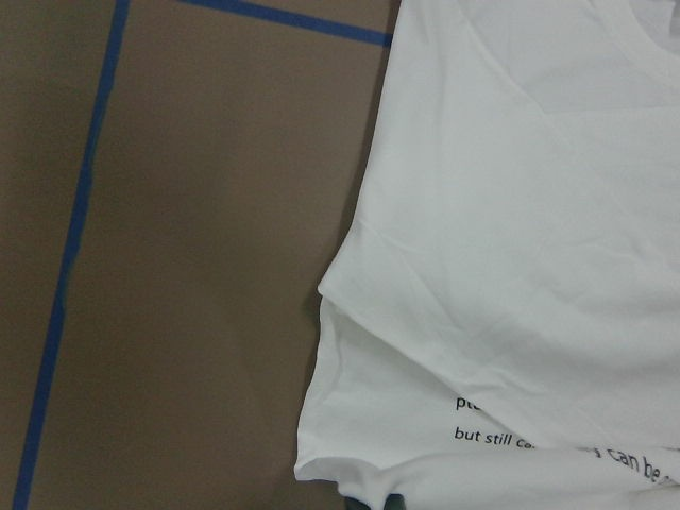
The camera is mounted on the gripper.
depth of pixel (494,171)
Somewhere near 36.4 cm.

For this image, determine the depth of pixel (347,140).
It's roughly 36.3 cm from the lens.

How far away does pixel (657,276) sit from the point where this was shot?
It's 36.9 cm away.

